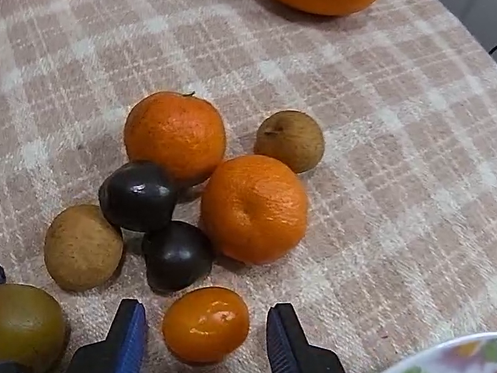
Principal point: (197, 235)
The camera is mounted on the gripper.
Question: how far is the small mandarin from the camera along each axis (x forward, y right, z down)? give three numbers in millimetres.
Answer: 123, 1, 35

